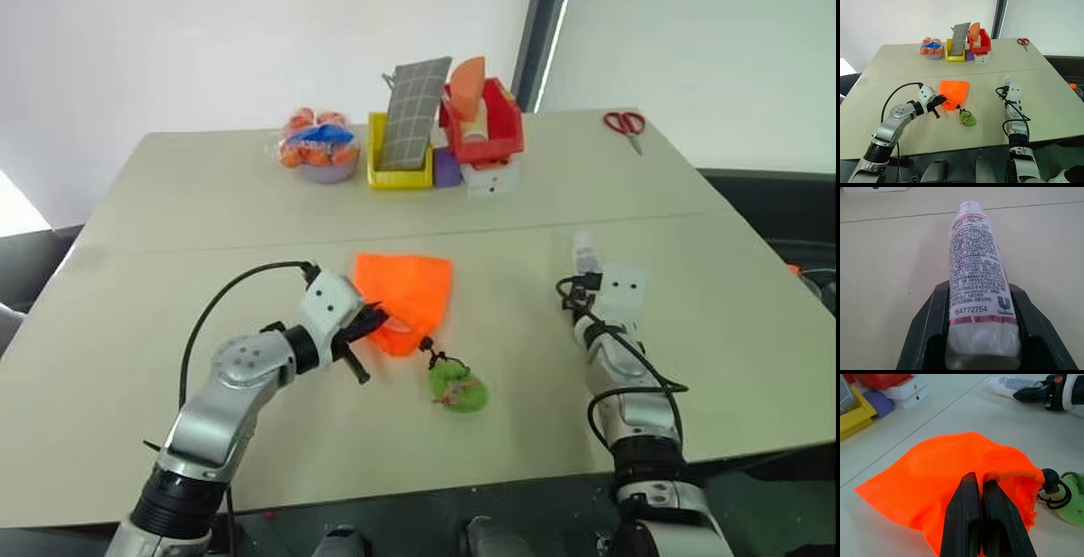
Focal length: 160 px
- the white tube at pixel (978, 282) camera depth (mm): 65
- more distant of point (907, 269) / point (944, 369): point (907, 269)
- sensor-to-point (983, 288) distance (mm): 63
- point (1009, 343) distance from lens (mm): 56
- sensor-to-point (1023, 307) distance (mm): 65
